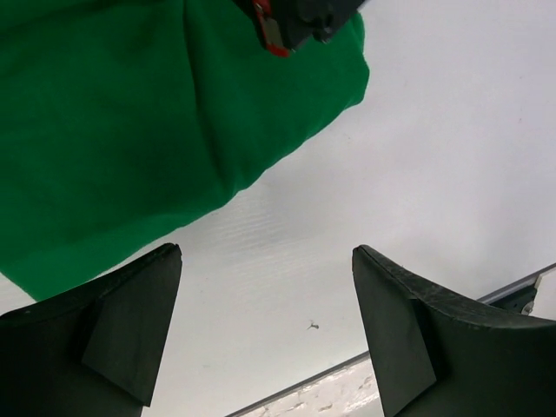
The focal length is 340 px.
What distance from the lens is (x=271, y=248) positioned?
263 mm

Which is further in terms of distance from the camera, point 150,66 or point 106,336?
point 150,66

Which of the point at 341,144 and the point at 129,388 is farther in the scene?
the point at 341,144

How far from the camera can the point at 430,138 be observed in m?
0.29

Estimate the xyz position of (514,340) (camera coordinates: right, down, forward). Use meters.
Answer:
(0.034, 0.019, 0.049)

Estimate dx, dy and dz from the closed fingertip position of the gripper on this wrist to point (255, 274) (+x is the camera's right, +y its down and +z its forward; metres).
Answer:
(-0.013, 0.031, 0.117)

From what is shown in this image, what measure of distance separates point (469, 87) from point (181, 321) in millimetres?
304

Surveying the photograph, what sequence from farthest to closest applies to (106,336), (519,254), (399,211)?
1. (519,254)
2. (399,211)
3. (106,336)

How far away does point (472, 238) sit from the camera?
38.4cm

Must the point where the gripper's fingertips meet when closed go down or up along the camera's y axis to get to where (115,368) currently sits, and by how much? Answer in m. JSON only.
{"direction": "down", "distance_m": 0.026}

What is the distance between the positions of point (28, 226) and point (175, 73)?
9.8 cm

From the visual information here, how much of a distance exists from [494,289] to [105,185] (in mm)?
495

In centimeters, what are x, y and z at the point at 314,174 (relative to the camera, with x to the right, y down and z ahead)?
(2.6, -2.9, 25.3)

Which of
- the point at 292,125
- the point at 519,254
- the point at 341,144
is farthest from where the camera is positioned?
the point at 519,254

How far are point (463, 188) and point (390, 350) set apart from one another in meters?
0.29

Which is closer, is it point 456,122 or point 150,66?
point 150,66

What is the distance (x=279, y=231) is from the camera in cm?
26.0

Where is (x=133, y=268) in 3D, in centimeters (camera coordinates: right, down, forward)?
(-4.9, 1.8, 11.2)

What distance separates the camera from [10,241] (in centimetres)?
15.1

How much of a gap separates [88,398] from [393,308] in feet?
0.27

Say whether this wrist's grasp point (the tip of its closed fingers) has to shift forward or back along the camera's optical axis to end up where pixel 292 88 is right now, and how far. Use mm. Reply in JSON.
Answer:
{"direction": "forward", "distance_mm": 37}

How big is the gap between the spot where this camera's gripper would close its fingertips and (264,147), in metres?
0.07

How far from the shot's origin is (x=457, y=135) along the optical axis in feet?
1.00

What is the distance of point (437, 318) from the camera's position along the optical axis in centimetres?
7.3

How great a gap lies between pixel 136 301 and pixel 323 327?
255 millimetres

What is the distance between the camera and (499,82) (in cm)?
30.2

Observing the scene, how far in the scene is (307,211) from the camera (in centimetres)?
26.5
